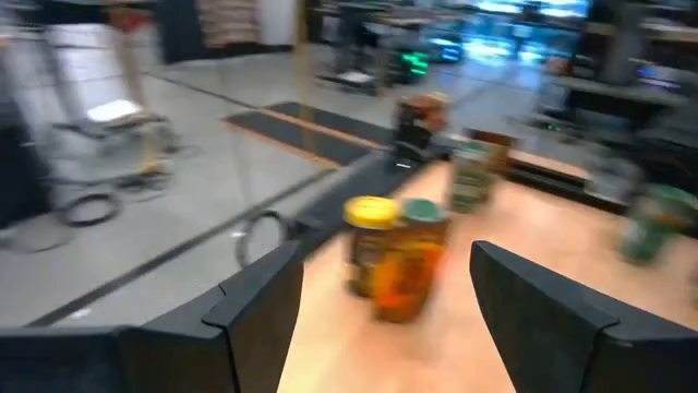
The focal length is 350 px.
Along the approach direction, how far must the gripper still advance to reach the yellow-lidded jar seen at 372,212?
About 23.2 centimetres.
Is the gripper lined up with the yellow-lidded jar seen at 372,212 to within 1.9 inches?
Nope.
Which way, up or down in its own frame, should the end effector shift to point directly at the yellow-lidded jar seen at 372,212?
Down.
